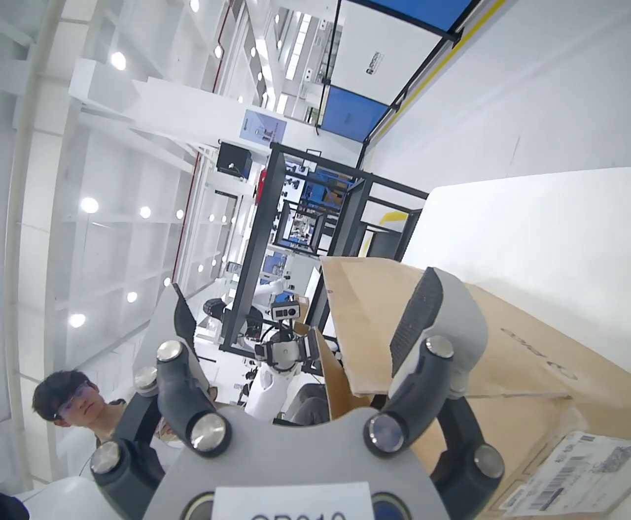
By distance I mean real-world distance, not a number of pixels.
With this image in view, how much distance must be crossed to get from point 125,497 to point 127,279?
18.375 feet

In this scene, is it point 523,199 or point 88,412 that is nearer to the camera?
point 523,199

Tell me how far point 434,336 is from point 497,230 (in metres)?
0.436

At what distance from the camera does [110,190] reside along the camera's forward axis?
12.276ft

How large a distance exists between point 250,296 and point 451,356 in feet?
3.331

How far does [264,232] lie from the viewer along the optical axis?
938mm

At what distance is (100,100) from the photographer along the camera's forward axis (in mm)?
2835

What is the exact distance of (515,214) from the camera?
1.201 feet

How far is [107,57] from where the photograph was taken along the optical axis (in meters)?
2.916

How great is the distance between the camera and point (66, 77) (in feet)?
8.528

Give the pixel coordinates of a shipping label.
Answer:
(581, 468)

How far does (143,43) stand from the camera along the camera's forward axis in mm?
3244

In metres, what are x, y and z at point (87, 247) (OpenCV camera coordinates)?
(-3.459, -0.188, 3.588)

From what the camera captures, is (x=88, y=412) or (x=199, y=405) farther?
(x=88, y=412)

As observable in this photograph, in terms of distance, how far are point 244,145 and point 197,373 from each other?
3.823 metres

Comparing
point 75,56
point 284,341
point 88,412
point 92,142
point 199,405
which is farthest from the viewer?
point 92,142

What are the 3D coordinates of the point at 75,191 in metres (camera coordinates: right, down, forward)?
(-3.384, -0.994, 3.254)

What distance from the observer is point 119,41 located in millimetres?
2964
